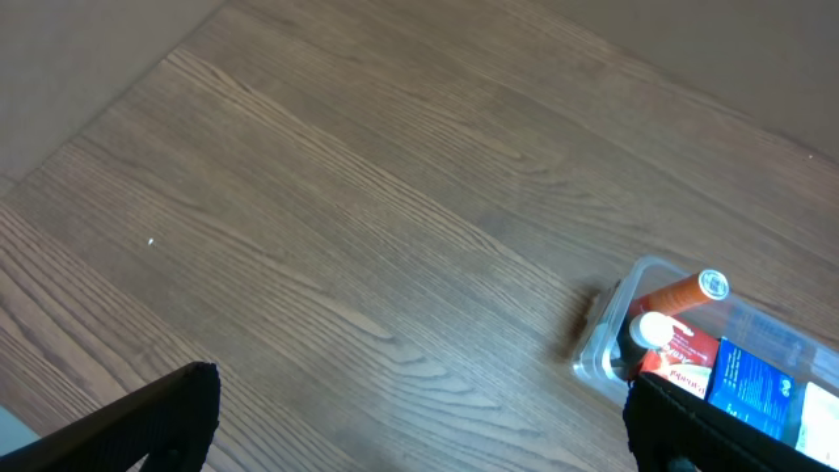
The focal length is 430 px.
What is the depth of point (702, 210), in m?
0.549
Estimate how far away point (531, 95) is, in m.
0.591
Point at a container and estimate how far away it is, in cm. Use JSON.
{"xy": [729, 319], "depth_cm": 42.5}
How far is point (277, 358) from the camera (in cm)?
44.7
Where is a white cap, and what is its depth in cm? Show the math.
Location: (650, 327)
Edges: (651, 312), (651, 348)
Size in the image = 348 - 312 = 36 px
Real size ≈ 3.1 cm
Depth = focal length × real size / size in the image = 430 × 3.1 / 36 = 37.0 cm
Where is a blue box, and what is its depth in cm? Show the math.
Location: (750, 393)
Edges: (714, 369), (786, 409)
Size in the image = √((786 - 714)² + (409 - 369)²) = 82 px
Real size ≈ 8.0 cm
Depth = focal length × real size / size in the image = 430 × 8.0 / 82 = 42.0 cm
